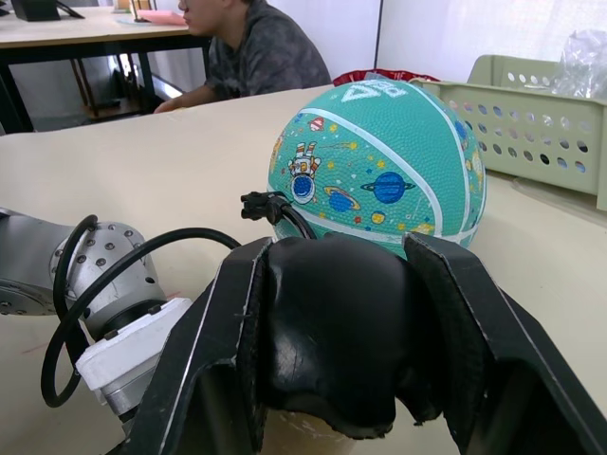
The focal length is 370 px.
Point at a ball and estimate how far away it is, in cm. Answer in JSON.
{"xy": [376, 161], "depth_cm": 23.4}
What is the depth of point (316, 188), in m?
0.25
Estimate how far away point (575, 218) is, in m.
0.42
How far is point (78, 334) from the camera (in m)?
0.20
